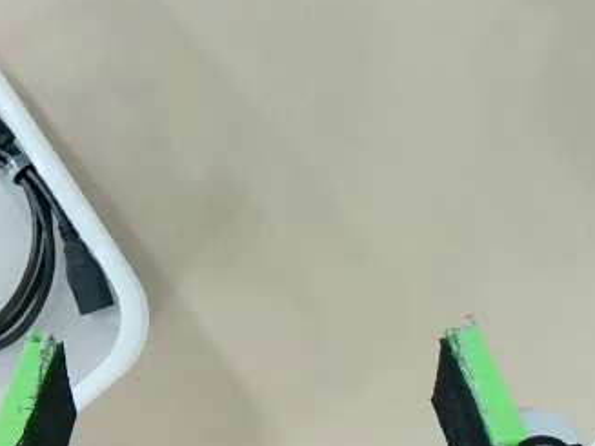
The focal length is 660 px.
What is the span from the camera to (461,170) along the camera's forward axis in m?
0.449

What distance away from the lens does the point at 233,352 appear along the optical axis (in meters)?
0.424

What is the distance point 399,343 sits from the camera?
1.401ft

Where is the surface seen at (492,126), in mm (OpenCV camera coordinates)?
(140, -67, 455)

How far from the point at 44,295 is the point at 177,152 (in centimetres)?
13.3

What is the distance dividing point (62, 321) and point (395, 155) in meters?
0.254

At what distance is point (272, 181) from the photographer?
444 millimetres

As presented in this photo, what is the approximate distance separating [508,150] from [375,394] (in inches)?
7.60

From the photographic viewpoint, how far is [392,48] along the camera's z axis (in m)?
0.464

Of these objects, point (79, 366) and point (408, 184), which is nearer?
point (79, 366)

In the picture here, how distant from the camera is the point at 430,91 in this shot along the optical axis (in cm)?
45.8

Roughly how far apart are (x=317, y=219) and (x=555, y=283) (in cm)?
17.3

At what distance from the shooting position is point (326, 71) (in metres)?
0.459

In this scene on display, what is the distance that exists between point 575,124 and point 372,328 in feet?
0.700

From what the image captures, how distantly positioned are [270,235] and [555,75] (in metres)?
0.246

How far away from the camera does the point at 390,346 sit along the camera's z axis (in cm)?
42.7

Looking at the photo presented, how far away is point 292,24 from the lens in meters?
0.465

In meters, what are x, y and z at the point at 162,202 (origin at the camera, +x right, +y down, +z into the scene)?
(-0.091, -0.013, 0.440)

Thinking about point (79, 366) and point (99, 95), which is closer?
point (79, 366)

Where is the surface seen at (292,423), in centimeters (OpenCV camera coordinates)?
(-0.3, 13.0, 41.6)
